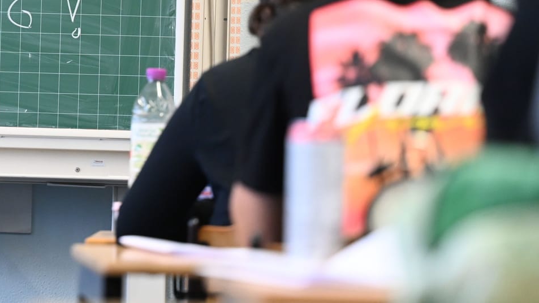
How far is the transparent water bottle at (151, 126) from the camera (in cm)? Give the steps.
Opposite edges: (166, 72), (128, 185)
Real size ≈ 32.7 cm
Size in pixels = √((166 − 128)² + (185 − 72)²) = 119 px
Focal length ≈ 4000 px
Distance = focal length × real size / size in pixels = 4000 × 32.7 / 119 = 1099.2 cm
